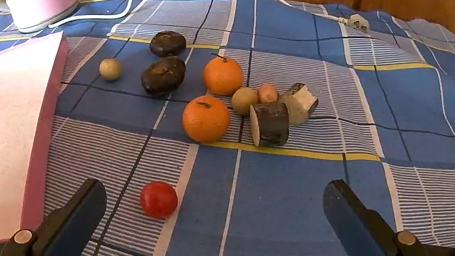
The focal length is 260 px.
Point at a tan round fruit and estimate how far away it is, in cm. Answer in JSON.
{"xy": [268, 94], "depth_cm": 23.7}
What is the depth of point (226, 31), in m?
0.37
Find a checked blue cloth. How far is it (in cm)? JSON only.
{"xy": [428, 132], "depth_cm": 22.6}
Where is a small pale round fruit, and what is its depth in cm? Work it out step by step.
Pixel: (244, 94)
Edges: (234, 111), (253, 89)
Size in the image = √((253 − 234)² + (111 − 89)²) = 29 px
Real size ≈ 2.7 cm
Depth = focal length × real size ÷ size in the image = 260 × 2.7 ÷ 29 = 24.2 cm
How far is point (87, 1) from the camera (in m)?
0.49
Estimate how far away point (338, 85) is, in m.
0.29
